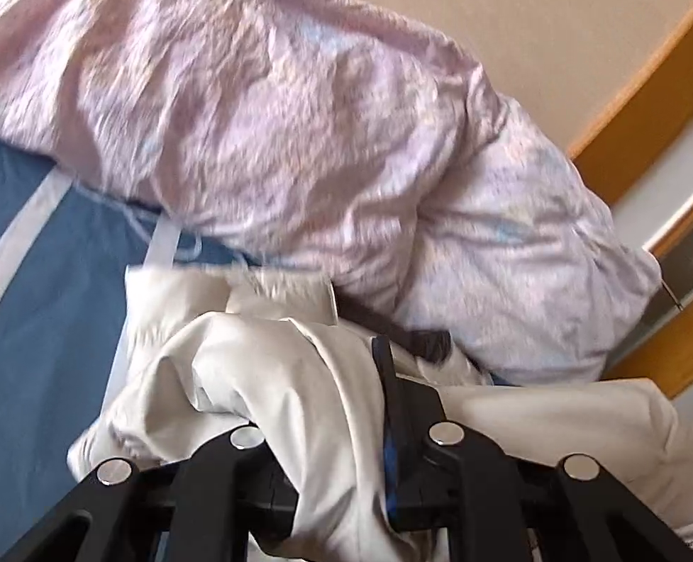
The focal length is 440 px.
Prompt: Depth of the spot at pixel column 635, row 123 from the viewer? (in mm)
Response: 580 mm.

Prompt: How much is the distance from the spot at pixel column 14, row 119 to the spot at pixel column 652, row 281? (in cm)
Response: 106.6 cm.

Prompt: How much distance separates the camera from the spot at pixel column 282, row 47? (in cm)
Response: 38.6 cm.

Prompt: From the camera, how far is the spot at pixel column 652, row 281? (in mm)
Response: 753 mm.

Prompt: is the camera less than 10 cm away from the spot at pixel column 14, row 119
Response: No.

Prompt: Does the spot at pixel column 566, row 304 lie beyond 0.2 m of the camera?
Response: Yes.

